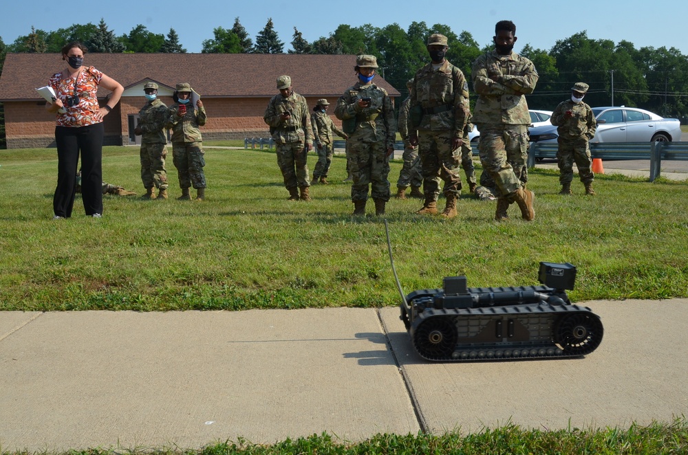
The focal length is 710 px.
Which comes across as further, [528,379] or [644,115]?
[644,115]

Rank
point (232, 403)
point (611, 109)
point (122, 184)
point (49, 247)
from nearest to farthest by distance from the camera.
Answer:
1. point (232, 403)
2. point (49, 247)
3. point (122, 184)
4. point (611, 109)

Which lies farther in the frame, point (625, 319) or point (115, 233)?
point (115, 233)

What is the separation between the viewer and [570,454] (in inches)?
114

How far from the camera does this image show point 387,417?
3285 mm

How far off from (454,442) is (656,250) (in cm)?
429

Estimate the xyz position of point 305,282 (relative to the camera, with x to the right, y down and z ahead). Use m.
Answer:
(-0.32, 0.45, 5.74)

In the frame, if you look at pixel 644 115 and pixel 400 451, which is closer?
pixel 400 451

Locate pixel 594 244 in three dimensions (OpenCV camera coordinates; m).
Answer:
(2.41, 0.16, 6.82)

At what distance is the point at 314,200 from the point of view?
39.8 ft

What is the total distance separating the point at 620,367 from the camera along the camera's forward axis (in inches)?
153

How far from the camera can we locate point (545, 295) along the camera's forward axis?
14.0ft

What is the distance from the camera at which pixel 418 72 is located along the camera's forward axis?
28.9 ft

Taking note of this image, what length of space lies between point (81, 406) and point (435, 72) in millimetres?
6342

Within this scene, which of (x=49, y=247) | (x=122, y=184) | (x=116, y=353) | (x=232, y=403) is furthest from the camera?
(x=122, y=184)

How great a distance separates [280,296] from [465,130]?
681 centimetres

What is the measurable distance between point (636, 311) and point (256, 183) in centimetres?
1276

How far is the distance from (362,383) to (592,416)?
1149 mm

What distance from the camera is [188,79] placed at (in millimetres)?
57625

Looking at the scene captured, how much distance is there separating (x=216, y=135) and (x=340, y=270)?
5327 cm

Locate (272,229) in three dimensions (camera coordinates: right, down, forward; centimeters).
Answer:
(-82, 2, 810)

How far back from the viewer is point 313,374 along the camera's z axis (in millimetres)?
3840

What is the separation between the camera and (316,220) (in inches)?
346
